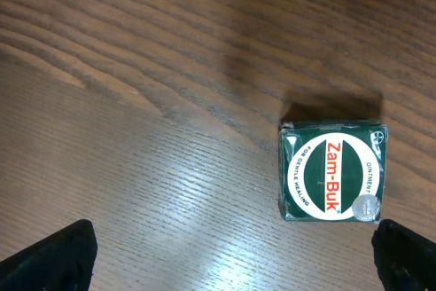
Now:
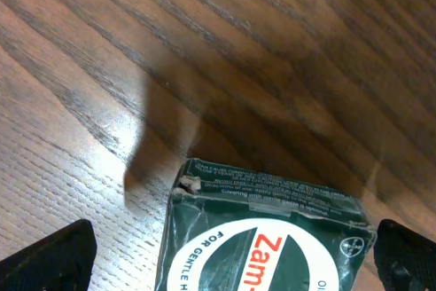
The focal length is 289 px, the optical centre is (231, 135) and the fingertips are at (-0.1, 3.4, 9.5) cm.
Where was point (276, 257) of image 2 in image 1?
[340, 155]
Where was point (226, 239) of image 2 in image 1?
[312, 150]
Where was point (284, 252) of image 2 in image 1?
[343, 150]
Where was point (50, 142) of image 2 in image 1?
[206, 135]
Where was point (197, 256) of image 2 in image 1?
[300, 163]
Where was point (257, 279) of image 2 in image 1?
[333, 170]
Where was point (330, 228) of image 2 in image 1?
[363, 130]
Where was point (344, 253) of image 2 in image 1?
[374, 142]
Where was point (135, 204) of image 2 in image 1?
[256, 158]
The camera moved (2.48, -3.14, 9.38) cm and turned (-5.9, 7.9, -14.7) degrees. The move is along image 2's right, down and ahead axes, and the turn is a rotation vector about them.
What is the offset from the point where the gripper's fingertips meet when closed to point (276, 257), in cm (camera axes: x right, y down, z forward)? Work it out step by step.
In image 1: (340, 155)
Lens distortion: small
With the camera's turn undone = (340, 155) rotated by (5.9, -7.9, 14.7) degrees = (292, 146)
Parallax in y = 146 - 257 = -111 px
Pixels from centre = 146 - 135 = 11 px
Depth = (focal length · move down - pixels from centre · move ahead) / parallax = (289 · (-3.14) - 11 · 9.38) / (-111) = (-907.46 - 103.18) / (-111) = -1010.64 / (-111) = 9.1 cm
Right of the camera = (x - centre x) · depth / focal length = (276 - 231) · 9.1 / 289 = 1.4 cm
Down from the camera = (y - centre y) · depth / focal length = (257 - 135) · 9.1 / 289 = 3.8 cm
Offset = (right, down, depth) - fingertips = (1.4, 3.8, 9.1) - (-0.1, 3.4, 9.5) = (1.5, 0.4, -0.4) cm
Would closing now pinch that exact spot? yes
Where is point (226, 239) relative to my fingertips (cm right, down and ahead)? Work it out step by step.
In image 1: (312, 150)
Lens distortion: small
With the camera's turn undone = (312, 150) rotated by (5.9, -7.9, 14.7) degrees = (268, 135)
Parallax in y = 135 - 239 = -104 px
Pixels from centre = 135 - 135 = 0 px
Depth = (focal length · move down - pixels from centre · move ahead) / parallax = (289 · (-3.14) - 0 · 9.38) / (-104) = (-907.46 - 0) / (-104) = -907.46 / (-104) = 8.7 cm
Right of the camera = (x - centre x) · depth / focal length = (226 - 231) · 8.7 / 289 = -0.2 cm
Down from the camera = (y - centre y) · depth / focal length = (239 - 135) · 8.7 / 289 = 3.1 cm
Offset = (right, down, depth) - fingertips = (-0.2, 3.1, 8.7) - (-0.1, 3.4, 9.5) = (-0.1, -0.3, -0.8) cm
Would closing now pinch that exact spot? yes
